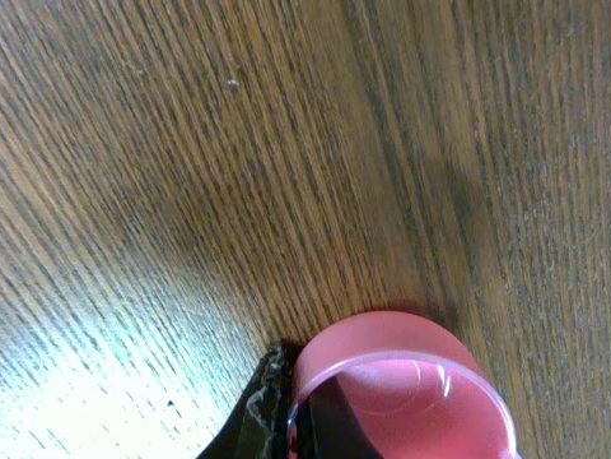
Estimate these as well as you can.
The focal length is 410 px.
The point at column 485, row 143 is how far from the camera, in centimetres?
8.8
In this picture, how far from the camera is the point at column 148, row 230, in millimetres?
80
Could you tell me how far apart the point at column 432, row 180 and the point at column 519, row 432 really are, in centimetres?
8.9
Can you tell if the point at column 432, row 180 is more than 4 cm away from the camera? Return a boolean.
True
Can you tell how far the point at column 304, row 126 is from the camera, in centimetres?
7.9
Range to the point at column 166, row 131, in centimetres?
7.5
